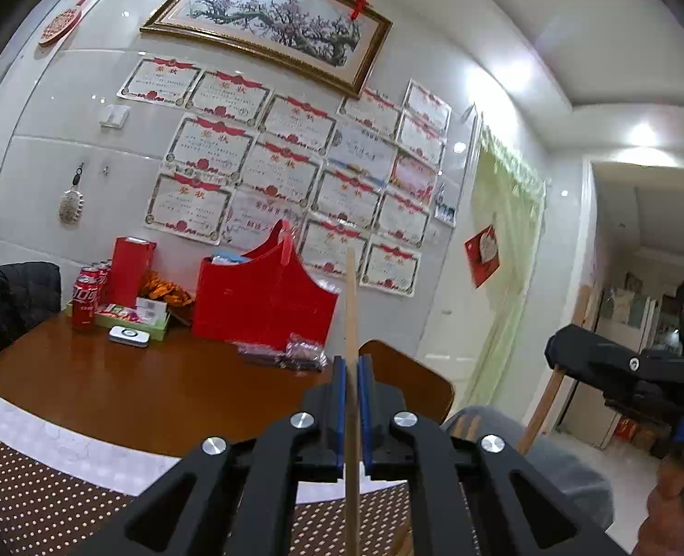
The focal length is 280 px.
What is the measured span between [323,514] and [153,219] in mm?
890

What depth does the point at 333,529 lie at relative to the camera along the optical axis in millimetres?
220

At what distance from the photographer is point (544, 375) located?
1474 mm

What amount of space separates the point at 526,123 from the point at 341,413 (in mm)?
2363

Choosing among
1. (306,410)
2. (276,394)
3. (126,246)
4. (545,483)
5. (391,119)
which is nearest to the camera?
(545,483)

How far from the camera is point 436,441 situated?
64 mm

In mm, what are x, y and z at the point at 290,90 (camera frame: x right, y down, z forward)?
(-191, -688, 855)

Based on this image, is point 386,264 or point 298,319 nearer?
point 298,319

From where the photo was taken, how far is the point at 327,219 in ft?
3.30

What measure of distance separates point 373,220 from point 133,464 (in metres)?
1.05

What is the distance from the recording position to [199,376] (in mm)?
482

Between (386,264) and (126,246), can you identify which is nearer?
(126,246)

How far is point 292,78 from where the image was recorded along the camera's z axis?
0.85 m

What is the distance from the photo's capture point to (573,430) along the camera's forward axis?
80.69 inches

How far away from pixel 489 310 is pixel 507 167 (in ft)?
3.10

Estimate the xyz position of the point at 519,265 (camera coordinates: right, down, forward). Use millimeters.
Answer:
(1212, -100, 1660)

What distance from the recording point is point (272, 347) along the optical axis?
771 mm
